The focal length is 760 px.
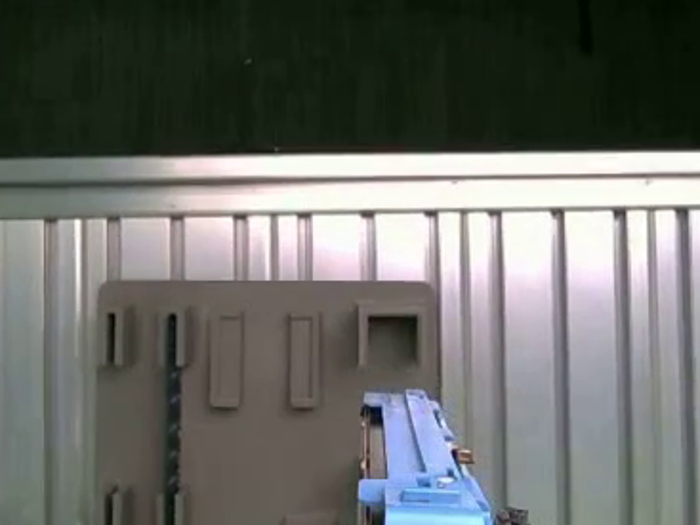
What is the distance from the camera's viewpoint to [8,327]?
18.59 inches

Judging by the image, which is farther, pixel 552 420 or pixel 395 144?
pixel 395 144

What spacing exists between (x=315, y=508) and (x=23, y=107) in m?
1.059

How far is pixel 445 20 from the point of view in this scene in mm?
1277

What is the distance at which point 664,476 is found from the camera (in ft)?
1.532

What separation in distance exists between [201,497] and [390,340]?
148 millimetres

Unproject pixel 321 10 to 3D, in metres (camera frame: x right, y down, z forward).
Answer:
(-0.048, -0.430, 1.277)

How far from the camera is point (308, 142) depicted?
1.281 m

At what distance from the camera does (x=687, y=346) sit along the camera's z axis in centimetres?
46.8

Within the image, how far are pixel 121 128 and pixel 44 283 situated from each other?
2.836 feet

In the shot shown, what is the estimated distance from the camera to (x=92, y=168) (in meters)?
0.471

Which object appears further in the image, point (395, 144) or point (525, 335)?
point (395, 144)

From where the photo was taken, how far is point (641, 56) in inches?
50.44

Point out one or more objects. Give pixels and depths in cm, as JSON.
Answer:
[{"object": "disk", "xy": [416, 493], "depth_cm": 14.3}]

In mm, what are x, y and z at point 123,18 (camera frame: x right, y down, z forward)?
(-385, -415, 1279)

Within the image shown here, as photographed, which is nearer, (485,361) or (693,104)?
(485,361)

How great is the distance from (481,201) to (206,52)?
928 millimetres

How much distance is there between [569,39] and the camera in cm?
127.9
